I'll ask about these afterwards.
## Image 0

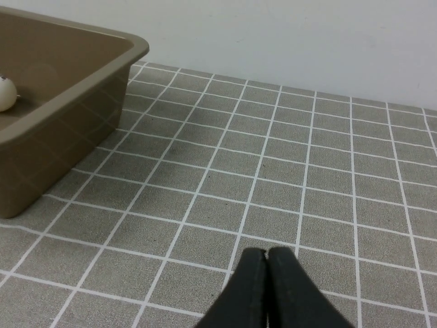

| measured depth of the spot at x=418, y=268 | 100 millimetres. |
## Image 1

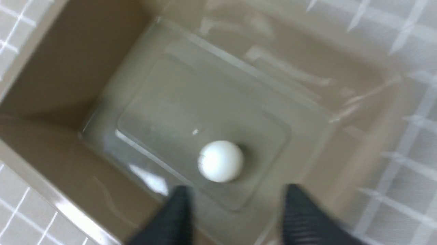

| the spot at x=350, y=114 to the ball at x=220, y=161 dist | 145 millimetres. |
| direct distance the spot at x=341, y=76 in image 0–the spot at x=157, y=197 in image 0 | 315 millimetres. |
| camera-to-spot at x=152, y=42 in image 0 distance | 575 millimetres. |
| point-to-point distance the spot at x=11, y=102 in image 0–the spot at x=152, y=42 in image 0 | 205 millimetres. |
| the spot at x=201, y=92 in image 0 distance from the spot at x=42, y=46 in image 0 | 190 millimetres. |
